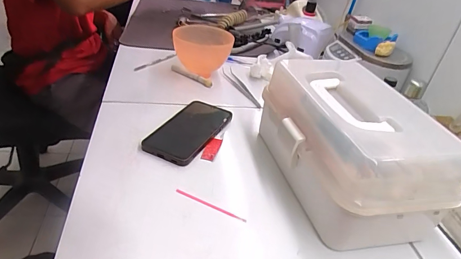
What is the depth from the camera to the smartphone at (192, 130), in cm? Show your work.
Edge pixels: (141, 147), (232, 114)
Actual size across the line of sight ≈ 15.5 cm
Size in the image = √((232 − 141)² + (147 − 114)²) = 97 px
Focal length ≈ 340 px
Distance from the camera = focal length × actual size ÷ size in the image = 340 × 15.5 ÷ 97 = 54.3 cm
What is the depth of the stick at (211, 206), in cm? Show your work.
Edge pixels: (175, 189), (246, 222)
Actual size across the line of sight ≈ 9.6 cm
Size in the image = √((246 − 175)² + (222 − 189)²) = 78 px
Distance from the camera = focal length × actual size ÷ size in the image = 340 × 9.6 ÷ 78 = 41.8 cm
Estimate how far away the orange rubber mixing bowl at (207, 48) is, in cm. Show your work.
Edge pixels: (172, 40), (234, 40)
Actual size across the line of sight ≈ 12.9 cm
Size in the image = 234 − 172 = 62 px
Distance from the camera = focal length × actual size ÷ size in the image = 340 × 12.9 ÷ 62 = 70.7 cm
